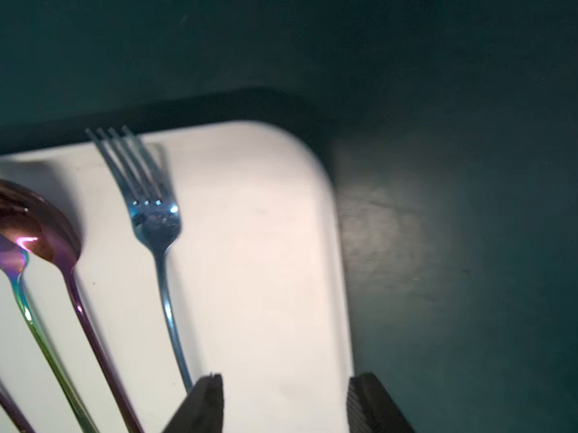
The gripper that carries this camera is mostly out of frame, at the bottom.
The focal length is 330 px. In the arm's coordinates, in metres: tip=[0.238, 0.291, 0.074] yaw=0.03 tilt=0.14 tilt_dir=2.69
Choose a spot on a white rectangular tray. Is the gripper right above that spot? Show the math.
White rectangular tray: at (255, 257)
Going straight down, the gripper lands at: (306, 279)
Gap right in the image ~ -0.025 m
Gap up in the image ~ 0.010 m
Image right, in the arm's axes = (cos(yaw), sin(yaw)) = (cos(0.03), sin(0.03)) = (1.000, 0.030)
Image up, in the arm's axes = (-sin(yaw), cos(yaw)) = (-0.030, 1.000)
Move = gap right * image right + gap up * image up = -0.025 * (1.000, 0.030) + 0.010 * (-0.030, 1.000) = (-0.025, 0.009) m
New position = tip + move = (0.238, 0.291) + (-0.025, 0.009) = (0.213, 0.300) m
Distance to move = sqrt((-0.025)**2 + 0.009**2) = 0.027 m
Lined up (within 0.02 m)? 0.027 >= 0.02, so no
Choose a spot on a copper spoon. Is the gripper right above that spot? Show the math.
Copper spoon: at (10, 206)
Going straight down, the gripper lands at: (306, 279)
Gap right in the image ~ -0.125 m
Gap up in the image ~ 0.035 m
Image right, in the arm's axes = (cos(yaw), sin(yaw)) = (cos(0.03), sin(0.03)) = (1.000, 0.030)
Image up, in the arm's axes = (-sin(yaw), cos(yaw)) = (-0.030, 1.000)
Move = gap right * image right + gap up * image up = -0.125 * (1.000, 0.030) + 0.035 * (-0.030, 1.000) = (-0.126, 0.031) m
New position = tip + move = (0.238, 0.291) + (-0.126, 0.031) = (0.112, 0.322) m
Distance to move = sqrt((-0.126)**2 + 0.031**2) = 0.130 m
Lined up (within 0.02 m)? 0.130 >= 0.02, so no
